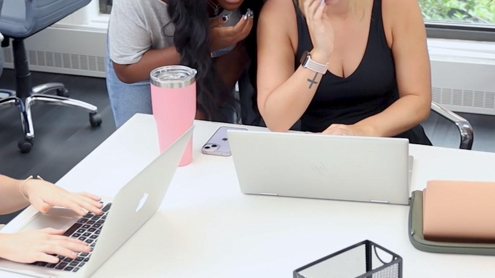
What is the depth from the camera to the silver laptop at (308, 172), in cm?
158.9
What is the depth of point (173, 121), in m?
1.76
